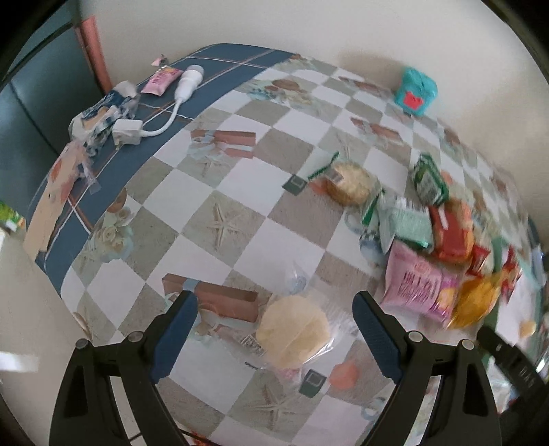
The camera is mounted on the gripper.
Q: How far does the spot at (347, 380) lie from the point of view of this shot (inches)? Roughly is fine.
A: 6
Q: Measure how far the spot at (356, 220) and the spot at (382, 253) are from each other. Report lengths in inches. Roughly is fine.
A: 2
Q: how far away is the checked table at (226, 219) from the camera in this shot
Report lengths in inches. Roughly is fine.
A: 8
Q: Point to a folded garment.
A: folded garment not visible
